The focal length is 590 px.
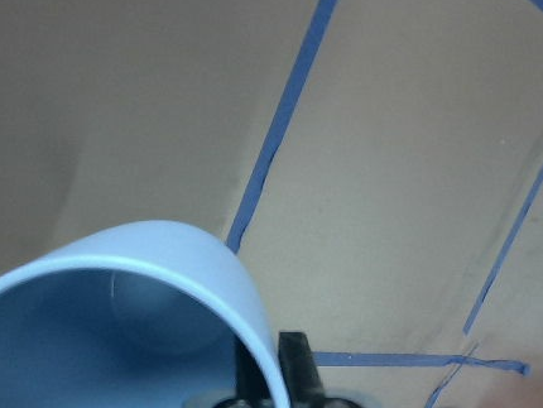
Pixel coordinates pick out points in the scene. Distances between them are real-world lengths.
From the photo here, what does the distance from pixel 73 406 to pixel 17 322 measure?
34 millimetres

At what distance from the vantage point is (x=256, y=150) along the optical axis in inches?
10.72

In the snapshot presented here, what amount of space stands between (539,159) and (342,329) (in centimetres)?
18.6

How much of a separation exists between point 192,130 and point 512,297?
0.335m

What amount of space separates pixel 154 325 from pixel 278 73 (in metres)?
0.121

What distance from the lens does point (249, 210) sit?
11.13 inches

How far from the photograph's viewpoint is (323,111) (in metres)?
0.288

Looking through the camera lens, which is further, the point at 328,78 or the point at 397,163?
the point at 397,163

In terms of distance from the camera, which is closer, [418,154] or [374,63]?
[374,63]

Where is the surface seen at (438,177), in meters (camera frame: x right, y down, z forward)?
(0.099, -0.016, 0.361)

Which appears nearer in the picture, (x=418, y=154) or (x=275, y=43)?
(x=275, y=43)

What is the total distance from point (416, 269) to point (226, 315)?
0.279 metres

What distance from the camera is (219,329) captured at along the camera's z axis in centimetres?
23.2

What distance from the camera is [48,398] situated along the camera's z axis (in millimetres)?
163

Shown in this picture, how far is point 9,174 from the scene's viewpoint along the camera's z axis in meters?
0.209

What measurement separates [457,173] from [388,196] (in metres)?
0.058

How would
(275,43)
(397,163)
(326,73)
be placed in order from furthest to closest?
(397,163), (326,73), (275,43)

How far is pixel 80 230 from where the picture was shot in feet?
0.767

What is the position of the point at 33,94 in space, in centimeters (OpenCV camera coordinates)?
(-8.4, -3.9, 20.4)

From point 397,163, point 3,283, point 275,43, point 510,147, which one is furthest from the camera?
point 510,147

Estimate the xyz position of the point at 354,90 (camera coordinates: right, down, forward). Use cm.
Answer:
(4.0, -5.5, 29.4)

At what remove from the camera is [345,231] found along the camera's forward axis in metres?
0.330

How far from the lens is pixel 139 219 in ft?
0.815
